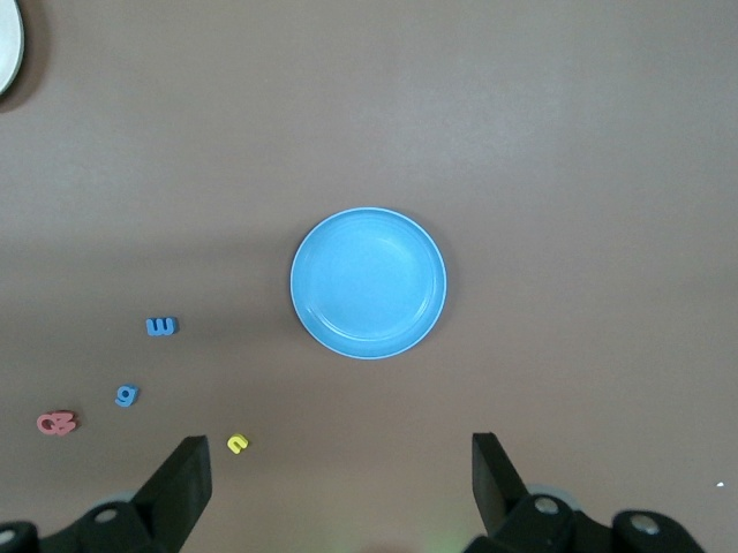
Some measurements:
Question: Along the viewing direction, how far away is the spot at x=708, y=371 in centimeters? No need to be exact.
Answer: 60

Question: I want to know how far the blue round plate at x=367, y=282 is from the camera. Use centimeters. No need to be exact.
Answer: 58

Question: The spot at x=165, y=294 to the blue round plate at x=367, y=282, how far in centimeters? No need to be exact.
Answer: 27

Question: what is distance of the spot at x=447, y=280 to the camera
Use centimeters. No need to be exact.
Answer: 58

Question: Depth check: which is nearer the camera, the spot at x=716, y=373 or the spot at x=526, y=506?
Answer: spot at x=526, y=506

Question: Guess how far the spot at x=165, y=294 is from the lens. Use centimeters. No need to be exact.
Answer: 60

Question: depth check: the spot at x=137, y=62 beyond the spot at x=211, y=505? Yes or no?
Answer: No.

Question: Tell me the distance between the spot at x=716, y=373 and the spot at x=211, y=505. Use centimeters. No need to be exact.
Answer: 75

